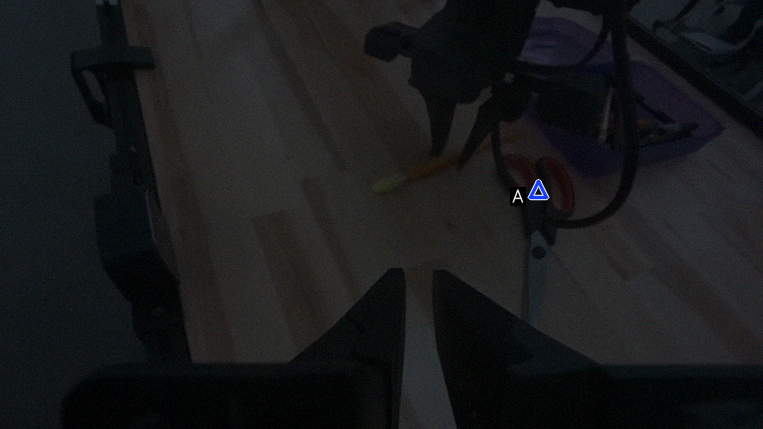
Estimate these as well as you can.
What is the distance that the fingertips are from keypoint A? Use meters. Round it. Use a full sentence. The Euclidean distance from the gripper fingertips to keypoint A is 0.27 metres.
